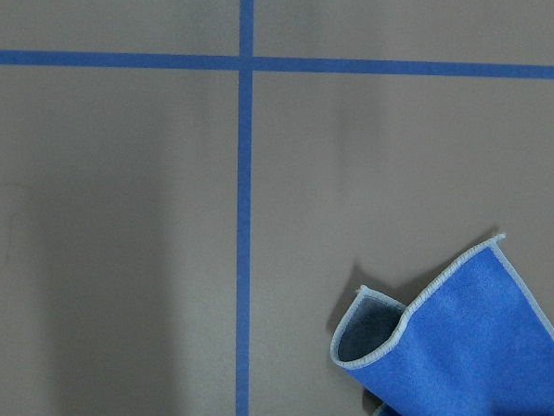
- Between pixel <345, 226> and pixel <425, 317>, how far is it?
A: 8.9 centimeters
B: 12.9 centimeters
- A
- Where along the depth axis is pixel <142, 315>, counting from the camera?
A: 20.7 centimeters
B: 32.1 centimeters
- B
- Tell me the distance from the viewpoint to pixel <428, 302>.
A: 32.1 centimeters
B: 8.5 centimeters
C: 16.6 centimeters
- A
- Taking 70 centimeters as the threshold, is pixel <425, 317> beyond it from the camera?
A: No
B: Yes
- A
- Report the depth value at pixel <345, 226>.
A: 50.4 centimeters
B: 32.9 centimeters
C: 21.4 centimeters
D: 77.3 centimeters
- B
